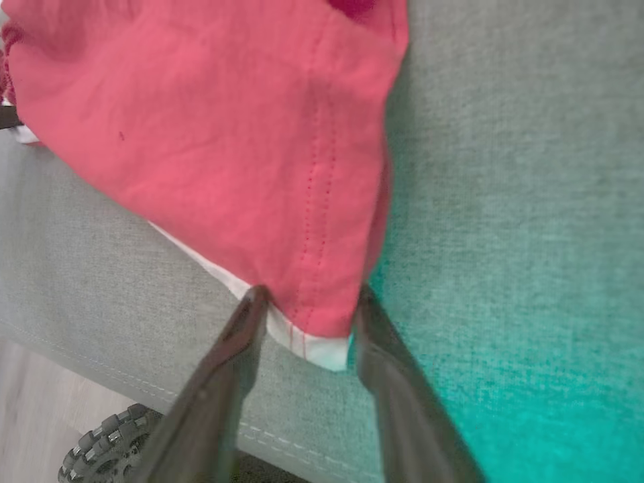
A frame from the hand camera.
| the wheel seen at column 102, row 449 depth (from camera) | 0.392 metres |
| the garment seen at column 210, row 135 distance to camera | 0.110 metres |
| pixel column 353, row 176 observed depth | 0.095 metres |
